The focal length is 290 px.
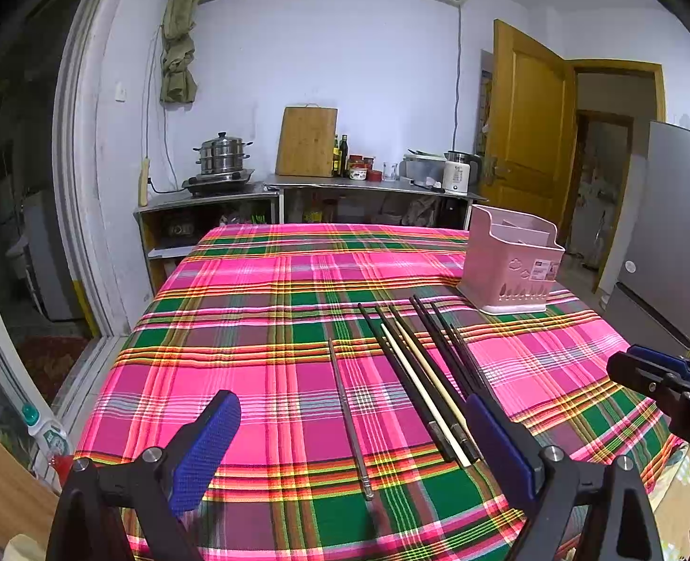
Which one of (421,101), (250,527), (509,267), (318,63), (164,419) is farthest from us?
(421,101)

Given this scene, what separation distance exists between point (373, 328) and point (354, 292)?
0.290ft

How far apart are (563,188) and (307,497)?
2.368m

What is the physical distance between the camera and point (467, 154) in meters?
1.364

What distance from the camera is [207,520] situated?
125 millimetres

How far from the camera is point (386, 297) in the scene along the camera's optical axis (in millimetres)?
406

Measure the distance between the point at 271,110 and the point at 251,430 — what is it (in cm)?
176.4

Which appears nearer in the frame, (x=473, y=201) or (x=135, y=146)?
(x=135, y=146)

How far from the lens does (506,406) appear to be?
229mm

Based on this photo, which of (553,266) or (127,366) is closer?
(127,366)

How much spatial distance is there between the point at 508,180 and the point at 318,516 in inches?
74.75

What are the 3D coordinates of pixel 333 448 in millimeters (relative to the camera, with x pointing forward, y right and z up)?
(193, -9, -125)

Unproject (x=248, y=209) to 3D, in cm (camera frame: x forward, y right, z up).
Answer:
(134.2, -47.2, 35.5)

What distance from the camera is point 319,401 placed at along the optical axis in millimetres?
235

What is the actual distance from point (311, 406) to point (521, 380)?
222 mm

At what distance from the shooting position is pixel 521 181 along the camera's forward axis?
1548 millimetres

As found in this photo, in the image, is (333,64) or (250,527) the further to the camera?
(333,64)

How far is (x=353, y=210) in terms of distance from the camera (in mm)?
1732

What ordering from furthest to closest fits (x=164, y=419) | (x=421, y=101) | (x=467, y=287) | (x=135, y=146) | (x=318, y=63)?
(x=421, y=101)
(x=318, y=63)
(x=135, y=146)
(x=467, y=287)
(x=164, y=419)

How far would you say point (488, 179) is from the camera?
4.939 feet

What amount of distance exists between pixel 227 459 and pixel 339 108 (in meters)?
1.819

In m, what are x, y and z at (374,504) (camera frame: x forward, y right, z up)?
(0.151, 0.019, -0.148)

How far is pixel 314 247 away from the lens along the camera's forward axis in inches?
22.52
